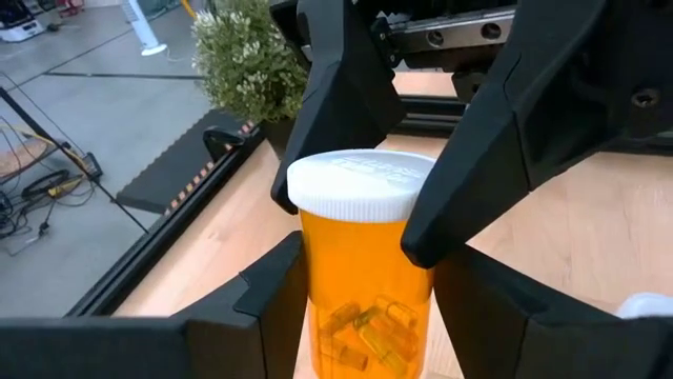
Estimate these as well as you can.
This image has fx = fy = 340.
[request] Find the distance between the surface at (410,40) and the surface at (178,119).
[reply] ~105.1 inches
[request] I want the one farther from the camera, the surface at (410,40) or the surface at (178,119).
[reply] the surface at (178,119)
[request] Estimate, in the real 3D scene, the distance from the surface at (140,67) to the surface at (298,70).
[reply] ~151.9 inches
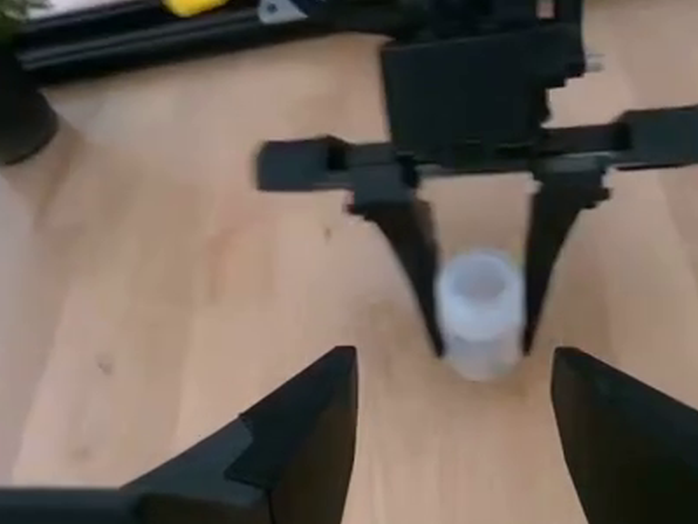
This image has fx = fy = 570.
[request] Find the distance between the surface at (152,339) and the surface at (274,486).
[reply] ~12.1 inches
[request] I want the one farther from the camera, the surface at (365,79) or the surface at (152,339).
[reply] the surface at (365,79)
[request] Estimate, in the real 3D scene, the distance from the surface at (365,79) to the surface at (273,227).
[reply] ~5.4 inches
